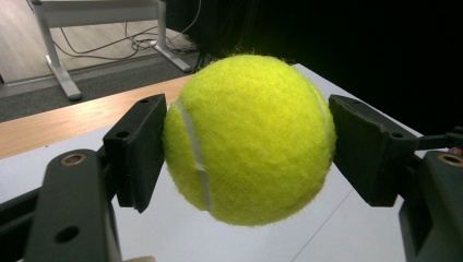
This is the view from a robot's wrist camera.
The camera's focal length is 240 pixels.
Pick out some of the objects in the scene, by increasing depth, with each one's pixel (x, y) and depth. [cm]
- black cable: [144, 44], 211.3 cm
- black cable: [174, 49], 213.4 cm

